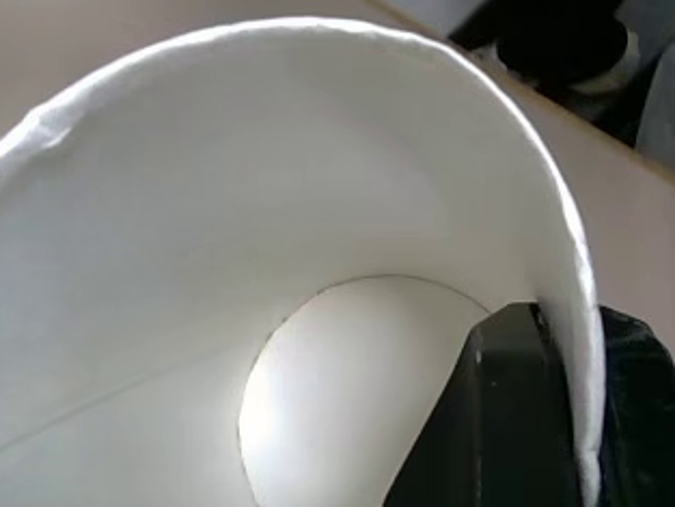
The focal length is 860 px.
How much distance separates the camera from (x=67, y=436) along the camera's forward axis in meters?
0.109

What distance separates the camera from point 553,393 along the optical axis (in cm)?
6.8

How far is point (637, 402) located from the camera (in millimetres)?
66

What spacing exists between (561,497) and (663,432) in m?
0.011

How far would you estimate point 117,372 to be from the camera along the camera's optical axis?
11.8 centimetres

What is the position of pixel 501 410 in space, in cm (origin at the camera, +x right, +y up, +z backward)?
(1.3, -1.2, -6.6)

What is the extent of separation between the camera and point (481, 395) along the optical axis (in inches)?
2.67

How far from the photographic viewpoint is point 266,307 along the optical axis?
137mm

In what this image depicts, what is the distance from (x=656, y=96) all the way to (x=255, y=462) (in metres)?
0.366

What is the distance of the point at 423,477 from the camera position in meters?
0.065

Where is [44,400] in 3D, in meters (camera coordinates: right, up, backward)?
(-0.034, -0.017, -0.104)

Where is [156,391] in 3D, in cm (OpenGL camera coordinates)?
(-2.5, -2.0, -12.6)

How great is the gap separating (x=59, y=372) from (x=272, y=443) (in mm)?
43

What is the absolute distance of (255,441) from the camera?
0.456ft

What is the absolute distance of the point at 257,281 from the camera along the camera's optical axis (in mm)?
132
